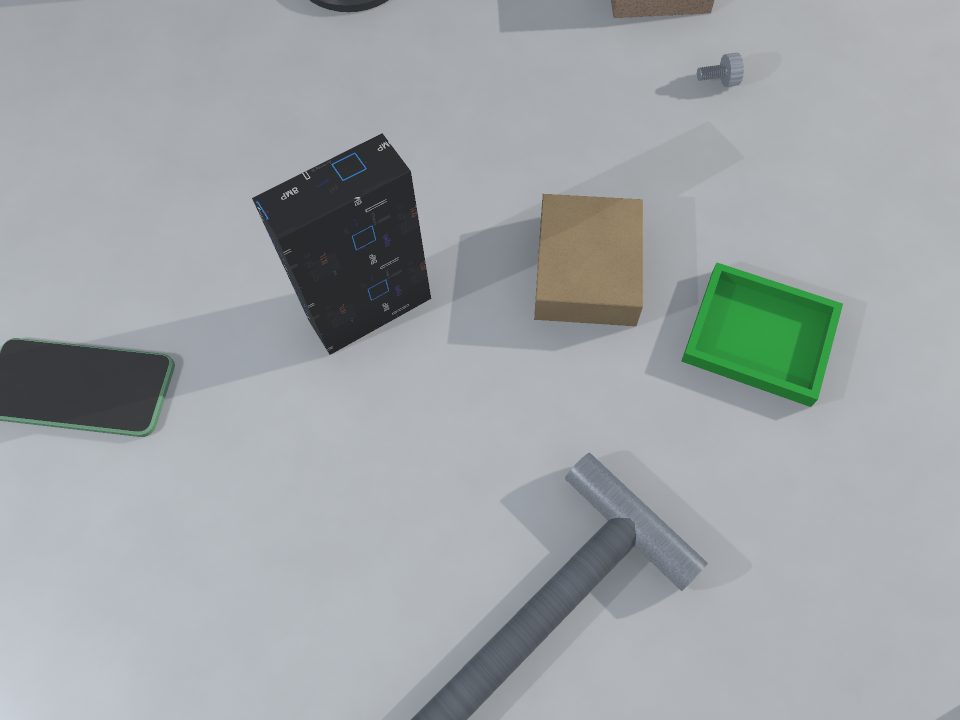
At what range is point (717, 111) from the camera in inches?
29.07

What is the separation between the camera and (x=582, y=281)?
2.055 feet

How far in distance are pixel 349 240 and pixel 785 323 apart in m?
0.352

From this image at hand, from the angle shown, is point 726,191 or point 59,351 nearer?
point 59,351

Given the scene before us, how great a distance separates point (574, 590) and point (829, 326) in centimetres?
29.0

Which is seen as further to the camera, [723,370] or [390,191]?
[723,370]

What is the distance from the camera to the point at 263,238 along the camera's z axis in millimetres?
691

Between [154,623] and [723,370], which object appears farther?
[723,370]

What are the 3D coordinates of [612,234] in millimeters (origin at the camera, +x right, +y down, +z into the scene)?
(106, -101, 644)

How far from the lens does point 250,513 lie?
0.588m

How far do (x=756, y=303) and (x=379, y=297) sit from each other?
0.994 feet

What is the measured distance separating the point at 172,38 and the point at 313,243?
42.1cm

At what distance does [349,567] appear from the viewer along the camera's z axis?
57.0cm

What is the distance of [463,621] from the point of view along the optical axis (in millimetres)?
553

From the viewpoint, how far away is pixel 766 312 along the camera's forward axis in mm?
645

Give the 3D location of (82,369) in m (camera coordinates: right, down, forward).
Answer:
(-0.314, 0.007, 0.632)

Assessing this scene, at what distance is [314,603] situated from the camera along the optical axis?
560 millimetres
